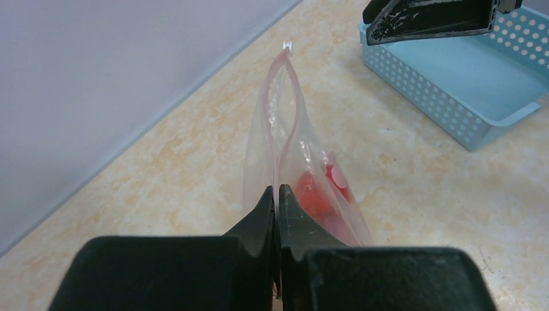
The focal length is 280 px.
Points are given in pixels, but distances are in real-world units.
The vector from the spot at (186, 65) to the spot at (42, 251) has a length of 18.1 inches.
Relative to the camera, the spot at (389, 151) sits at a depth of 18.0 inches.
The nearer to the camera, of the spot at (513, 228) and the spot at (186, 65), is the spot at (513, 228).
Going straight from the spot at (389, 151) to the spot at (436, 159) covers 2.8 inches.
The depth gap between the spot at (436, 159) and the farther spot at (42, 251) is 3.1 inches.
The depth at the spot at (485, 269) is 13.6 inches.
